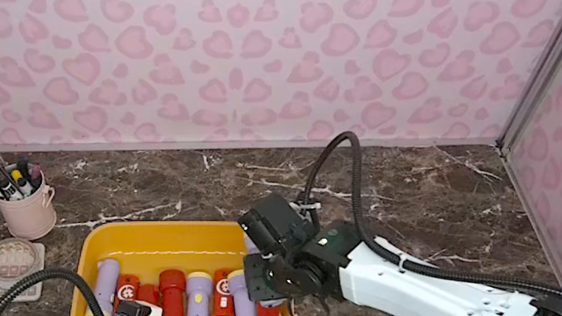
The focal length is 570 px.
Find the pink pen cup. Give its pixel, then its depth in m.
(30, 217), 1.055 m
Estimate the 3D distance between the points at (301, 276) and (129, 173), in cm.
63.8
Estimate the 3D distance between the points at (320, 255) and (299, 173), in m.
0.59
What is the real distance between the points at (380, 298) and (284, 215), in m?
0.16
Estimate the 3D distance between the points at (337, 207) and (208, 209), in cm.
25.6
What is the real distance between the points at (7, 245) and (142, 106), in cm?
39.2
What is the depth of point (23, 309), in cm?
98.6
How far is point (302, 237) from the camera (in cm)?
67.2
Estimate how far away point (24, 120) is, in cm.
121.9
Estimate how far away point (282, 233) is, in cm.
67.3
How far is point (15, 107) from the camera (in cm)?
119.2
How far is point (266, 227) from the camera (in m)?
0.69
